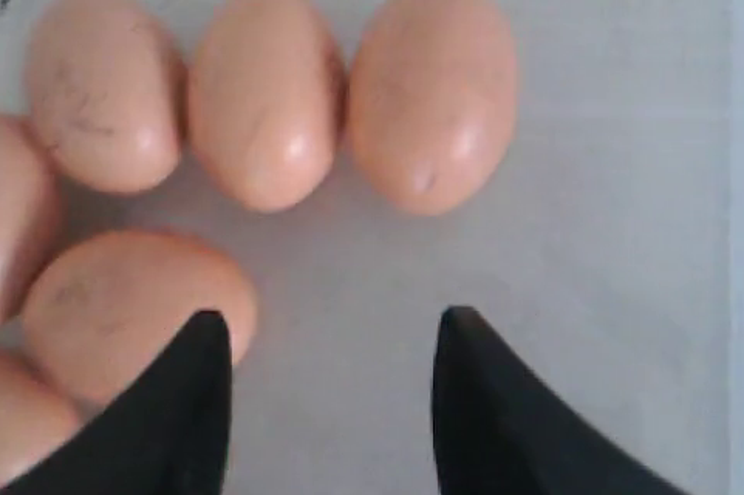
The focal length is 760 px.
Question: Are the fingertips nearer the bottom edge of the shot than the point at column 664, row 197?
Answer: Yes.

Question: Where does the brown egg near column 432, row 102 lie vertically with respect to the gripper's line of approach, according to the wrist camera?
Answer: Approximately 0.9 in up.

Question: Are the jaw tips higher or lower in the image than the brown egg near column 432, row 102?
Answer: In the image, the jaw tips appear lower than the brown egg near column 432, row 102.

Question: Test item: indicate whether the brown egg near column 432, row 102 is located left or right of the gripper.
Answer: For the brown egg near column 432, row 102, it's right.

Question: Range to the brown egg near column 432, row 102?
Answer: 7.1 in or so.

